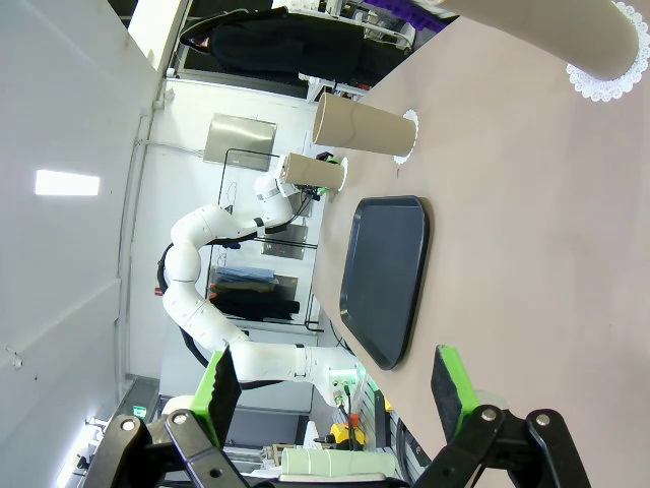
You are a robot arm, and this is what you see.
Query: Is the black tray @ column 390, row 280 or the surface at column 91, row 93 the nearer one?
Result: the black tray @ column 390, row 280
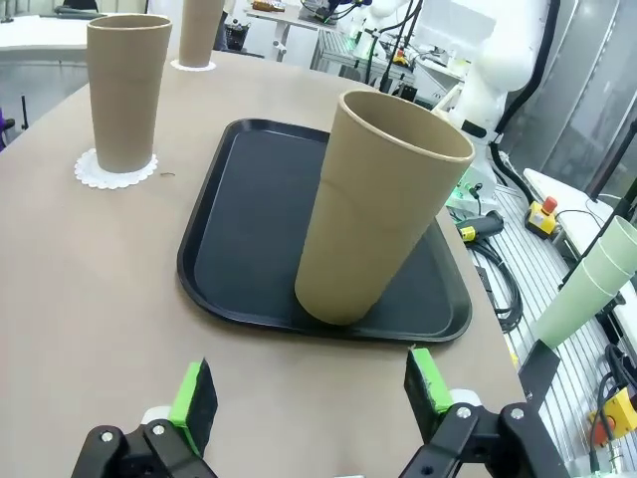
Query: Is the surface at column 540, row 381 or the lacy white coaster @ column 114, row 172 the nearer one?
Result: the lacy white coaster @ column 114, row 172
